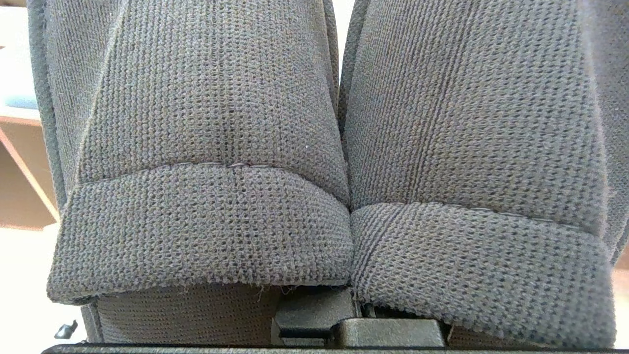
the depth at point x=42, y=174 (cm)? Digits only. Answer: 70.4
